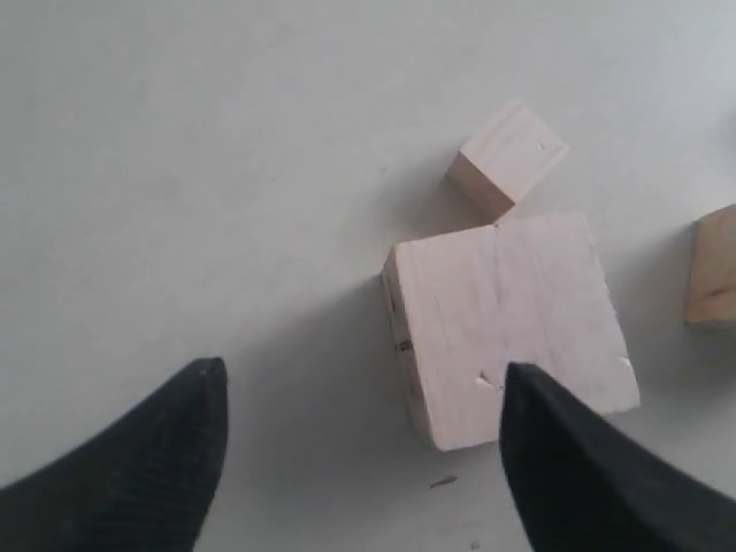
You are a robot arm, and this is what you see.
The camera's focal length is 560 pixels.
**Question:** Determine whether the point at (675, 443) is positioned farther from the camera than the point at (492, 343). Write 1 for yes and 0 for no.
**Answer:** 1

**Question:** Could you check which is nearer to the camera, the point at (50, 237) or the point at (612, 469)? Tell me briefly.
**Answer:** It looks like the point at (612, 469) is nearer.

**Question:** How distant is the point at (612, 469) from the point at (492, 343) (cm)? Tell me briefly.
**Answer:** The distance is about 14.4 cm.

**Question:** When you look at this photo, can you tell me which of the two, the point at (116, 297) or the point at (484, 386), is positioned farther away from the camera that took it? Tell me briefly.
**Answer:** The point at (116, 297) is further away.

